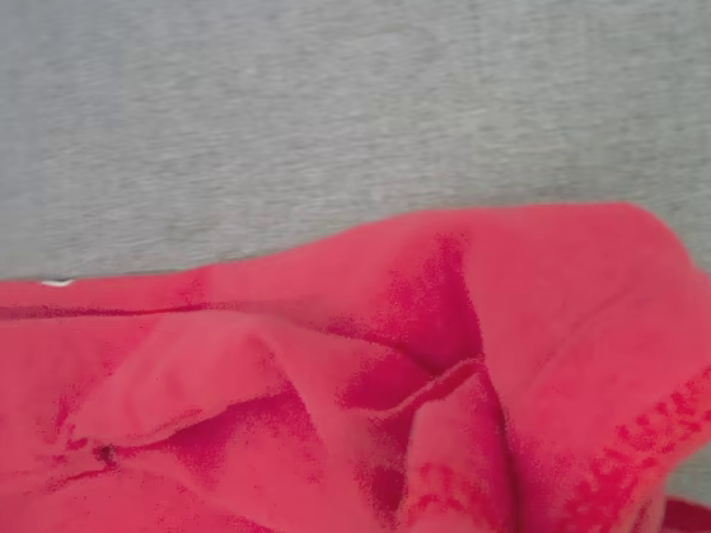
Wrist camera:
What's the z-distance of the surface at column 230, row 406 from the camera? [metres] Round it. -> 0.17 metres
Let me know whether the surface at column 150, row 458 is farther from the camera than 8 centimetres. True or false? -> true
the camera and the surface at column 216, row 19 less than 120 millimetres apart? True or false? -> false
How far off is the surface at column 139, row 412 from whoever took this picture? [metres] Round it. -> 0.18 metres
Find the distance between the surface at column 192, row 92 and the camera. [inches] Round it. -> 9 inches
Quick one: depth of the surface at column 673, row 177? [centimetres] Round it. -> 16 centimetres
